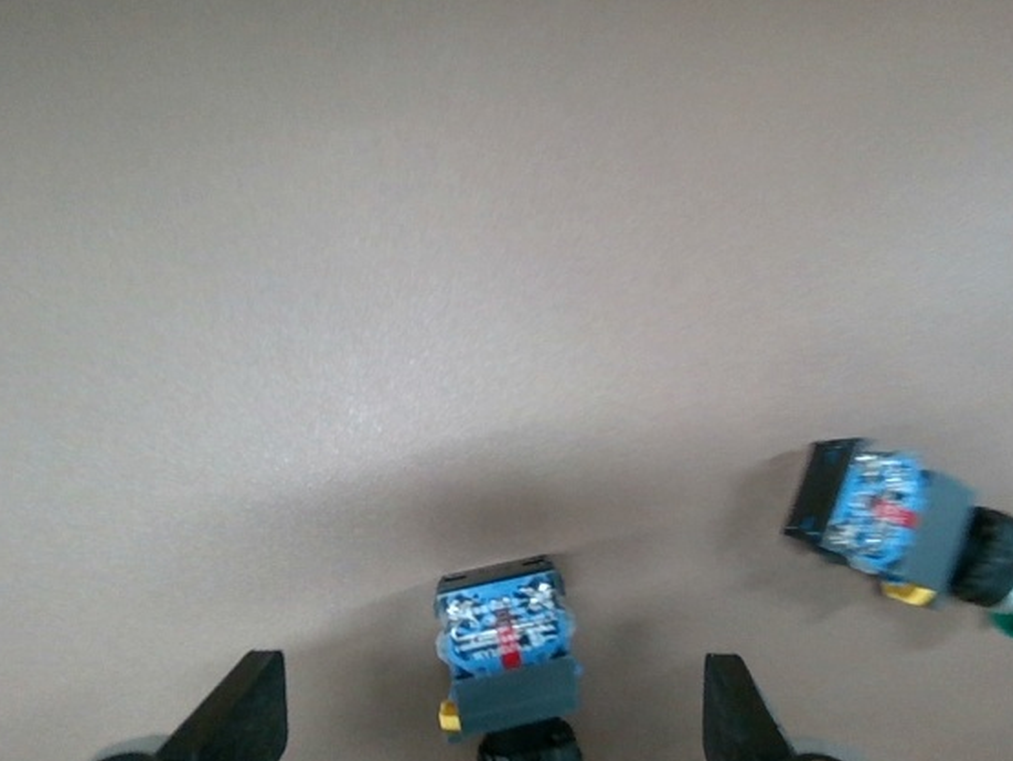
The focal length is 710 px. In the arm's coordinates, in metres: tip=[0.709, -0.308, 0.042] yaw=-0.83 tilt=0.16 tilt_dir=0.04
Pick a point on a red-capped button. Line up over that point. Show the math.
Red-capped button: pixel (509, 675)
Spot straight below the gripper: (493, 638)
Gap right in the image: about 0.003 m
Gap up in the image: about -0.010 m
Image right, in the arm's axes = (cos(yaw), sin(yaw)) = (cos(-0.83), sin(-0.83)) = (0.675, -0.738)
Image up, in the arm's axes = (-sin(yaw), cos(yaw)) = (0.738, 0.675)
Move = gap right * image right + gap up * image up = 0.003 * (0.675, -0.738) + (-0.010) * (0.738, 0.675) = (-0.005, -0.009) m
Target = tip + move = (0.709, -0.308) + (-0.005, -0.009) = (0.704, -0.317) m
Length of the move = sqrt((-0.005)^2 + (-0.009)^2) = 0.010 m
Lined up before the move (within 0.02 m)? 0.010 < 0.02, so yes
